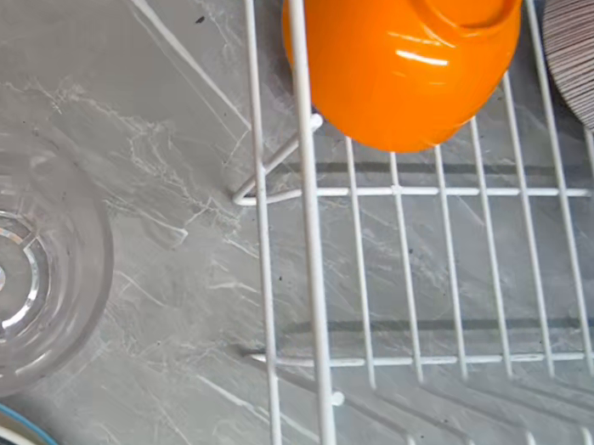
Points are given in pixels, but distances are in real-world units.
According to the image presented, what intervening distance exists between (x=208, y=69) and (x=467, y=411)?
22.0cm

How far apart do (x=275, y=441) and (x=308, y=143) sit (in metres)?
0.113

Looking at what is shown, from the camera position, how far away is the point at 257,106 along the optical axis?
303 mm

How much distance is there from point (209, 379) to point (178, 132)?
11.9 cm

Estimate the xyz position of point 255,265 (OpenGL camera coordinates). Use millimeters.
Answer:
(-24, -21, -304)

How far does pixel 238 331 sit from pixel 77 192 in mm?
104

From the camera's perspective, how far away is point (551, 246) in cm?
39.5

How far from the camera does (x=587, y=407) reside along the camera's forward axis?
0.379m

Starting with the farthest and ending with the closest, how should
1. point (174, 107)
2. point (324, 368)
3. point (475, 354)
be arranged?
point (475, 354), point (174, 107), point (324, 368)

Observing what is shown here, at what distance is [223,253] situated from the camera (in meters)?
0.297

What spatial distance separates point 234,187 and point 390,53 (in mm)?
93

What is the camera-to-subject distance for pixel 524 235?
38.7 centimetres

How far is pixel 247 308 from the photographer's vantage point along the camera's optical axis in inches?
11.73

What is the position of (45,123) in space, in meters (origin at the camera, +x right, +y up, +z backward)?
(-0.123, 0.047, -0.262)

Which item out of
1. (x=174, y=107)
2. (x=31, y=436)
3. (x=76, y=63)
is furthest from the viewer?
(x=174, y=107)

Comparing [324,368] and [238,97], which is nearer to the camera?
[324,368]

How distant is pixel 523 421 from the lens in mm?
363

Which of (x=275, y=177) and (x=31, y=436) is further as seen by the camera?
(x=275, y=177)

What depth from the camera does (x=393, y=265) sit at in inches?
13.48

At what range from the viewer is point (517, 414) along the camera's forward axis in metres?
0.363

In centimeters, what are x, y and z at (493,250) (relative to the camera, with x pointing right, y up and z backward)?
(10.2, -1.4, -37.4)

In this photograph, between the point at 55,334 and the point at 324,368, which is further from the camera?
the point at 55,334

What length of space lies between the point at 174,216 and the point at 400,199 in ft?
0.425
